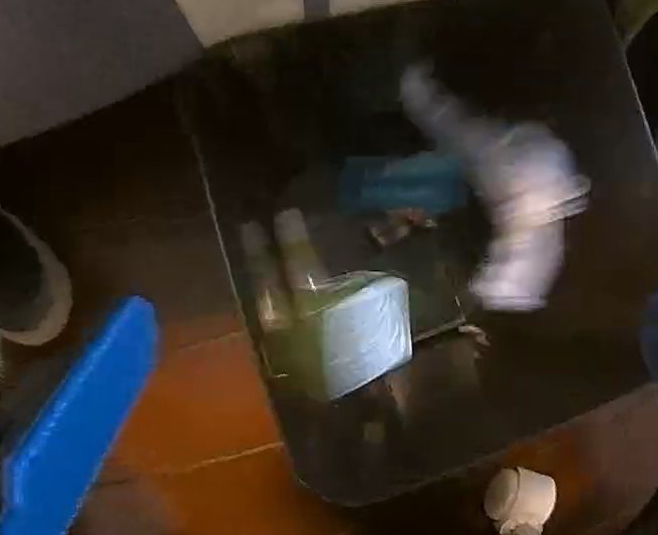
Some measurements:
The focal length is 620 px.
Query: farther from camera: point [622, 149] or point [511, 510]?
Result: Point [511, 510]
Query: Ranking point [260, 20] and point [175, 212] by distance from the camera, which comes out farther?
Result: Point [175, 212]
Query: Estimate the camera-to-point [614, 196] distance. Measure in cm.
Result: Approximately 25.5 centimetres
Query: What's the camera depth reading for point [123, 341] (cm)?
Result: Approximately 10.5 centimetres
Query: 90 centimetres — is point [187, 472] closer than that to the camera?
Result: Yes
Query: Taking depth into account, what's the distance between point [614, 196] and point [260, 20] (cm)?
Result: Approximately 17.1 centimetres
